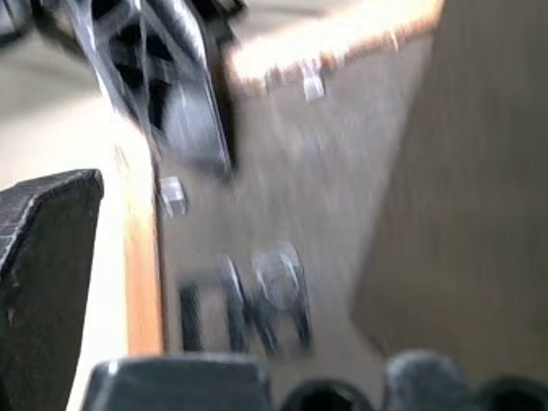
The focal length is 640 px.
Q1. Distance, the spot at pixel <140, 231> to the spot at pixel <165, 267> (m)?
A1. About 0.010 metres, straight-line.

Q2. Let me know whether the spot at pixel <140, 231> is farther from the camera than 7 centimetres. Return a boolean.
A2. True

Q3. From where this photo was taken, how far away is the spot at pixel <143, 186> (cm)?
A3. The depth is 14.4 centimetres.

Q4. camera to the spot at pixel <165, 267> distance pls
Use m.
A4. 0.139 metres from the camera.

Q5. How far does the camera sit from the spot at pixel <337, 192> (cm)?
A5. Around 13.0 centimetres.

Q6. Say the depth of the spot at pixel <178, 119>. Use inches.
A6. Somewhere near 5.6 inches.

